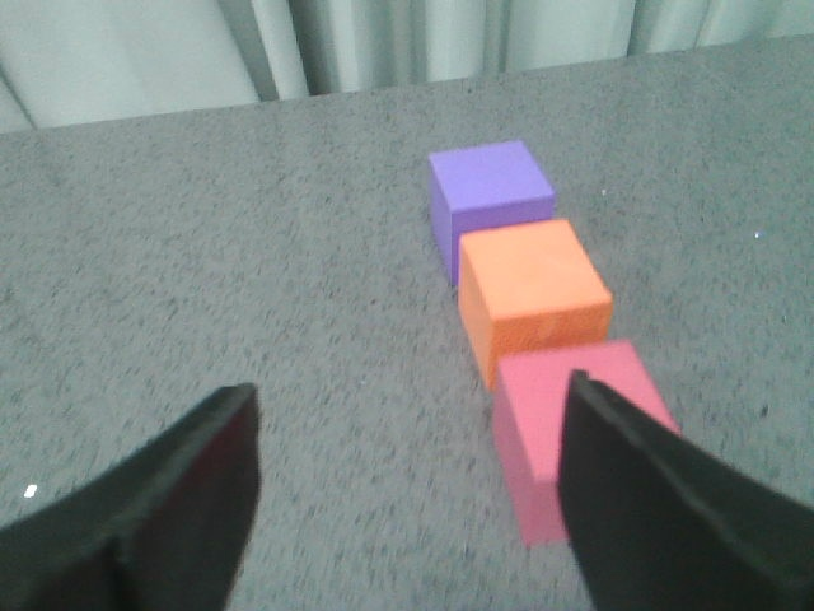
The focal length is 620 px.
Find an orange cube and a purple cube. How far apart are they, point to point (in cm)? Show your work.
Orange cube: pixel (532, 293), depth ≈ 29.7 cm
Purple cube: pixel (492, 185), depth ≈ 36.2 cm
Gap across the image ≈ 6.2 cm
Depth gap = 36.2 − 29.7 = 6.5 cm
Straight-line distance = √(gap across the image² + depth gap²) = √(6.2² + 6.5²) = 9.0 cm
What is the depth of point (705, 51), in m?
0.597
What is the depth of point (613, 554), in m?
0.092
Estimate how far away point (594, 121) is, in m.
0.519
